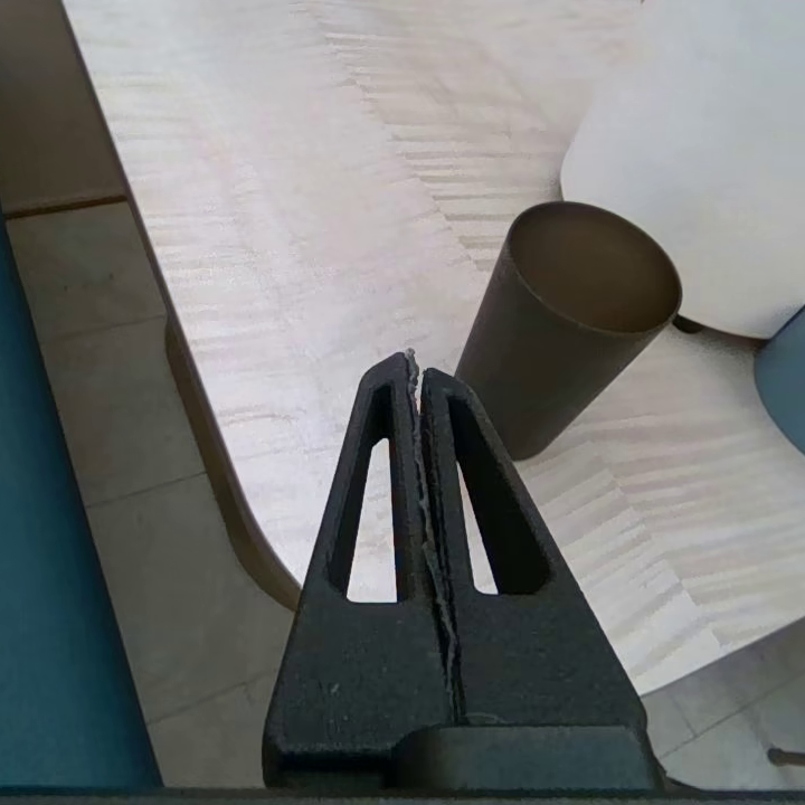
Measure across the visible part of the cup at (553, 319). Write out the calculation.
Real size: about 6.9 cm
Endpoints: (497, 264), (613, 378)
Size in the image = sqrt((613 - 497)^2 + (378 - 264)^2) = 163 px
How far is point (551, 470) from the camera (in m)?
0.39
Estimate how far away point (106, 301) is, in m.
1.40
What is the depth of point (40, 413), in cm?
71.3
